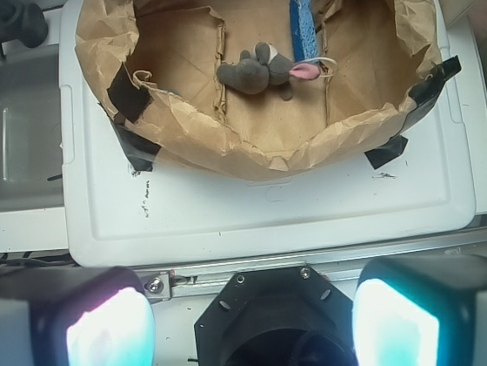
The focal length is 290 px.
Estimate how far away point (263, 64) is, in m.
0.241
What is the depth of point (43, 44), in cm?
29.7
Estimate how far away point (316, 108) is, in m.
0.278
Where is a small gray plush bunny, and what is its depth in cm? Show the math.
Location: (264, 70)
Edge pixels: (259, 92), (277, 51)
Apparent span = √((277 − 259)² + (92 − 51)²) = 45 px
True span ≈ 3.7 cm
Distance = focal length × true span / apparent span = 290 × 3.7 / 45 = 23.8 cm
